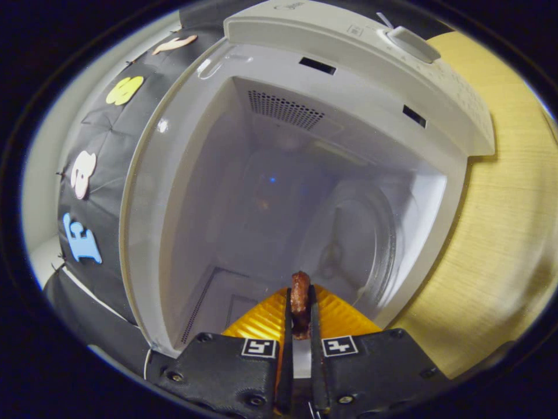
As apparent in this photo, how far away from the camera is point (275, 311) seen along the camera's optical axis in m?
0.099

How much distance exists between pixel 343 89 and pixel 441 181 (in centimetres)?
11.2

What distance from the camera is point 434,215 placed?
10.8 centimetres

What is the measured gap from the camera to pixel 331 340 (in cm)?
6.1

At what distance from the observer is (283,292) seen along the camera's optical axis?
0.127 meters

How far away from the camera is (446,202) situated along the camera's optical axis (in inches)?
4.15

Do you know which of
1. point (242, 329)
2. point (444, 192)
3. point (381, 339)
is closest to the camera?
point (381, 339)

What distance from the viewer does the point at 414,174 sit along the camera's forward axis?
139 millimetres

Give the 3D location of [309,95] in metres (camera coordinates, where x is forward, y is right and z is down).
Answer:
(0.096, 0.018, -0.082)

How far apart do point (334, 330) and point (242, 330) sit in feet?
0.161

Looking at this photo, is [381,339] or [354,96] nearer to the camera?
[381,339]

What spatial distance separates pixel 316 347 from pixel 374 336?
0.028 m

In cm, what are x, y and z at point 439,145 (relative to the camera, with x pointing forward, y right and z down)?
(10.0, 12.9, -6.2)

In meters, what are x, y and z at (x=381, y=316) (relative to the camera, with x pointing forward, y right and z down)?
(0.120, 0.088, 0.107)

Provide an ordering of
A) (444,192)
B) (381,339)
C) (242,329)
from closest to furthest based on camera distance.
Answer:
(381,339)
(242,329)
(444,192)

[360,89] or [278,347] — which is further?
[360,89]

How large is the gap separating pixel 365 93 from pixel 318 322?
165mm

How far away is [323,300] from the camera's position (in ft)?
0.363

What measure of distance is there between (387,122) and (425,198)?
3.12 inches

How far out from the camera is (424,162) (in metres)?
0.108

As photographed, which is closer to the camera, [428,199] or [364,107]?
[364,107]

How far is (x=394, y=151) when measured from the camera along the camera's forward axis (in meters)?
0.121
